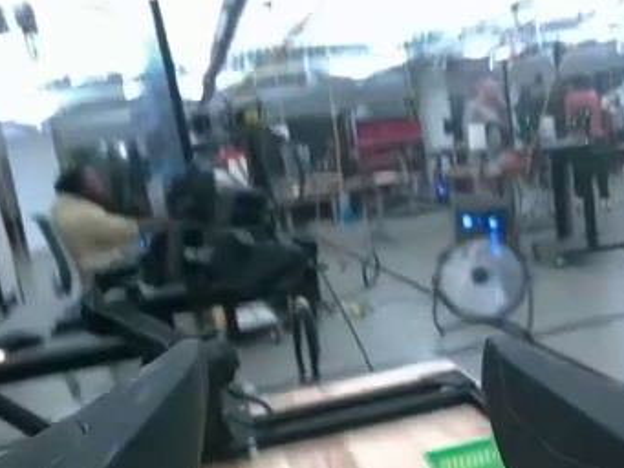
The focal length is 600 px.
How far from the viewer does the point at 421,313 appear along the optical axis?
13.228ft

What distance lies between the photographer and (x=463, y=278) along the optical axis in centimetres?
364.5

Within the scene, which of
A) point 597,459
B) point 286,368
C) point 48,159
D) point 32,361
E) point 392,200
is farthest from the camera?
point 392,200

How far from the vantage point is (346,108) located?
4.638 meters

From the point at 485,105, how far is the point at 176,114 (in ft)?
13.198

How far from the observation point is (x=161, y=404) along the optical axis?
0.078 meters

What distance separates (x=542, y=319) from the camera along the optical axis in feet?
11.874

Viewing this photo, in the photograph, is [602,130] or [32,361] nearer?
[32,361]

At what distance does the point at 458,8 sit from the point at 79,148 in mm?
2977

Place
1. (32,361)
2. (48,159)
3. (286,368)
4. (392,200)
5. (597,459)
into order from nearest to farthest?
(597,459) → (32,361) → (286,368) → (48,159) → (392,200)

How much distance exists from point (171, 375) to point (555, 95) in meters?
5.143

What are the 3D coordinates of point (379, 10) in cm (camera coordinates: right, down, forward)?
(50.4, -168.0, 455.8)

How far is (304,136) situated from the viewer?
4648 mm

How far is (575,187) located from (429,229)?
116.8cm

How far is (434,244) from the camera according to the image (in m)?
4.811

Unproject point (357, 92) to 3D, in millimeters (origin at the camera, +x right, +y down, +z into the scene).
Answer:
(345, -1082, 4627)

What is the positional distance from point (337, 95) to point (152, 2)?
372.8cm

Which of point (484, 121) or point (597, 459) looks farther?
point (484, 121)

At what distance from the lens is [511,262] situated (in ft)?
11.746

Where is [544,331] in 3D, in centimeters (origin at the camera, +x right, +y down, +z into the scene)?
(133.5, 56.6, 345.4)

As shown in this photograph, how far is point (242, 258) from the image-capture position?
24.95 inches

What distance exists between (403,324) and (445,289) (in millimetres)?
388

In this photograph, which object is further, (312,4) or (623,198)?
(623,198)
